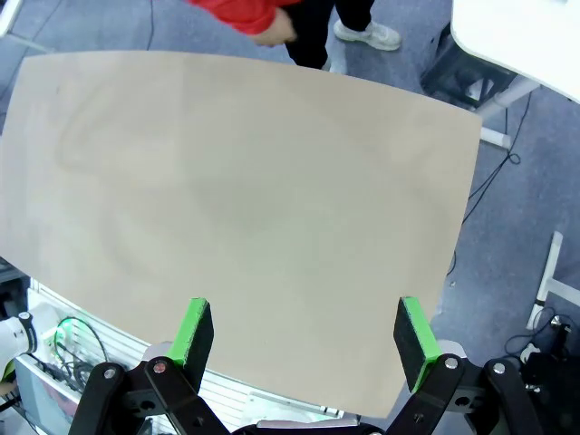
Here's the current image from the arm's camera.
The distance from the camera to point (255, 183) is 57 cm.
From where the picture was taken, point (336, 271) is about 55 cm away.
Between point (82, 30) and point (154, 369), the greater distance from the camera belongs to point (82, 30).
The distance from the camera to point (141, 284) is 62 cm.
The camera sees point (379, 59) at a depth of 135 cm.
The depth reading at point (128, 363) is 81 cm.
